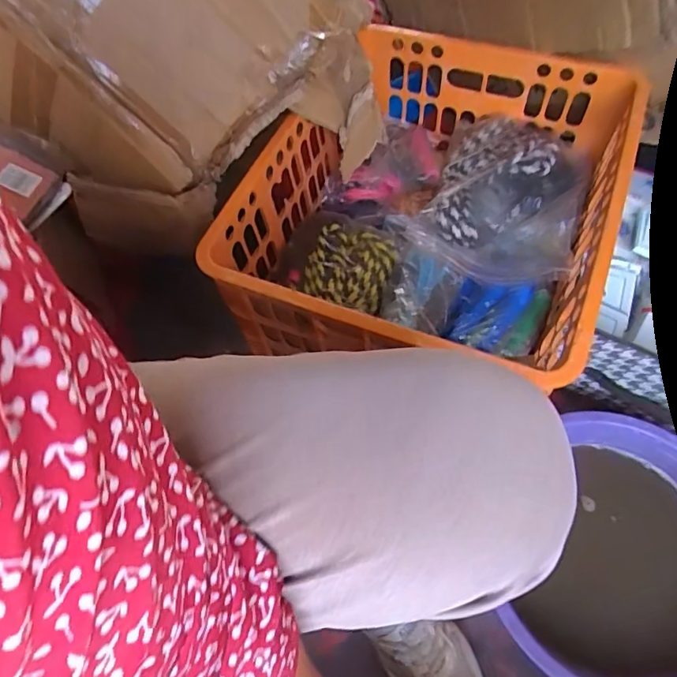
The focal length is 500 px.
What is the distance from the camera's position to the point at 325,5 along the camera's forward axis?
59.6 cm

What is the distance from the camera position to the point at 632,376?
0.597 meters

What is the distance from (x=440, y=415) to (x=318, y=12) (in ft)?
1.900

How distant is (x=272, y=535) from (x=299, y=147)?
1.741ft

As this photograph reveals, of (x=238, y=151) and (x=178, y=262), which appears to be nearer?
(x=238, y=151)

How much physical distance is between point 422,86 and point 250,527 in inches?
27.80

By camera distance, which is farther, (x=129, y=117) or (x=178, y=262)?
(x=178, y=262)

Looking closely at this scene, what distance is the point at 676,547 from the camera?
58.2 centimetres

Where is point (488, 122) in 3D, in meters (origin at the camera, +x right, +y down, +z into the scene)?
(0.213, -0.307, 0.714)

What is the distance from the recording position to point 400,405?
22.1cm

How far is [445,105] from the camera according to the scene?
29.55 inches

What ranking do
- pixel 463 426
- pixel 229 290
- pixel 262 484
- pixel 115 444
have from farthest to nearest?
pixel 229 290, pixel 262 484, pixel 463 426, pixel 115 444

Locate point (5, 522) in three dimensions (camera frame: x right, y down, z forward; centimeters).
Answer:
(-6.7, 3.7, 10.1)

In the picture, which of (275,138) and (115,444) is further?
(275,138)

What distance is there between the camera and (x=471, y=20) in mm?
722

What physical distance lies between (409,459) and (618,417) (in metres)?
0.487

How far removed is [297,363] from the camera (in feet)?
0.899

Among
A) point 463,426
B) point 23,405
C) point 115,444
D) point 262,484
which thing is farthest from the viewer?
point 262,484

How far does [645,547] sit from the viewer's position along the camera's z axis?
1.919 feet

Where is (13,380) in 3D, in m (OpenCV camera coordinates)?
(-0.068, 0.009, 0.105)

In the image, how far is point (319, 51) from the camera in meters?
0.584

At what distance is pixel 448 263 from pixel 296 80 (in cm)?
28.1
